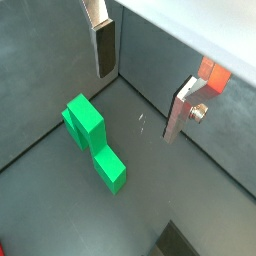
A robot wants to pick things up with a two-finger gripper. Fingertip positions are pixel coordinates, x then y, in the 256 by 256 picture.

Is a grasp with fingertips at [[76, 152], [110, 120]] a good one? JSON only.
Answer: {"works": true}

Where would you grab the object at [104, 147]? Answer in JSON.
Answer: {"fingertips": [[71, 145], [106, 114]]}

